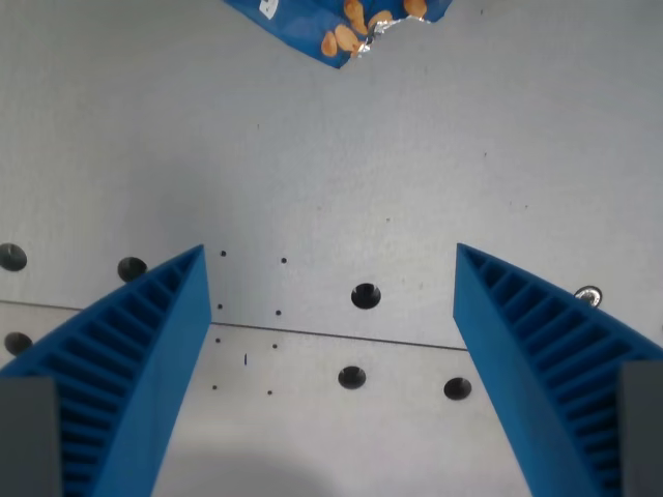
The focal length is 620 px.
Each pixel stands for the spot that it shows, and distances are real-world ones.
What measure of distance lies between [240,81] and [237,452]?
0.252m

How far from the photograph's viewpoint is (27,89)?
0.327 meters

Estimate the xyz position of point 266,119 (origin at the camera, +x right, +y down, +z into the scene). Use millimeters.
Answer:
(-37, -73, 336)

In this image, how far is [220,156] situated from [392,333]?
0.152 metres

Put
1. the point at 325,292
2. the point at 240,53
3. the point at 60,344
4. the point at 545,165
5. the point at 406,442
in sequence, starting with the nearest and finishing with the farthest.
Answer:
the point at 60,344 → the point at 240,53 → the point at 545,165 → the point at 325,292 → the point at 406,442

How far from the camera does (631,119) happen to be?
0.337 meters

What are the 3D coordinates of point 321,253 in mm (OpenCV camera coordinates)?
(-8, -1, 370)

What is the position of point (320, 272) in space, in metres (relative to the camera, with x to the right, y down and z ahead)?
(-0.009, 0.011, 0.376)

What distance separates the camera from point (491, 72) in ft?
1.068

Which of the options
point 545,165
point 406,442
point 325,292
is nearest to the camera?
point 545,165

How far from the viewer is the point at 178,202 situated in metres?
0.355

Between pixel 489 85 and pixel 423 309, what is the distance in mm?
138

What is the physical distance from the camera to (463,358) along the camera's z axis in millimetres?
402

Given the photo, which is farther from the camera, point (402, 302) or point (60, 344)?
point (402, 302)

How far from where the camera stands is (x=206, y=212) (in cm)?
35.8

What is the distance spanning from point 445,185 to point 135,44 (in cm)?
18.0

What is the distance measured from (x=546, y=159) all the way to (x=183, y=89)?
0.199 m

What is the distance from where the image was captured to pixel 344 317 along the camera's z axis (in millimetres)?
389

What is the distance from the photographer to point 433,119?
0.336 metres

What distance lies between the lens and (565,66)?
32.4 cm

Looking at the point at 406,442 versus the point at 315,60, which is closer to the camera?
the point at 315,60

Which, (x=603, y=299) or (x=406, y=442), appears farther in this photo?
(x=406, y=442)

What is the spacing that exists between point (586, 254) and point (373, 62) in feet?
0.555
